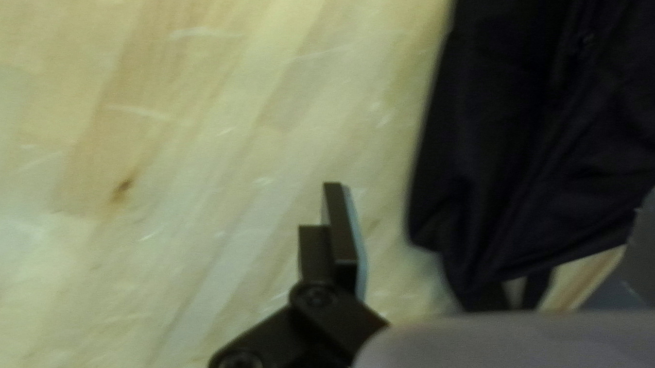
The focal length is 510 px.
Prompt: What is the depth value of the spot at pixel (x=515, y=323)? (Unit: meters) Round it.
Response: Roughly 0.09 meters.

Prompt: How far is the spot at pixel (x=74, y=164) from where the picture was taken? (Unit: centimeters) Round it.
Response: Around 25 centimeters.

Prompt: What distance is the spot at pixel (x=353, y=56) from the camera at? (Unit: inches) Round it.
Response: 12 inches from the camera.

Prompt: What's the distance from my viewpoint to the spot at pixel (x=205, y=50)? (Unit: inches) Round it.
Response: It's roughly 10 inches from the lens.

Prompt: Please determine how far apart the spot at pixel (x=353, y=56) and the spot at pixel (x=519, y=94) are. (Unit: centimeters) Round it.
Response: It comes to 11 centimeters.

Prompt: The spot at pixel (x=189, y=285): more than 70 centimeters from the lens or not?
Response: no

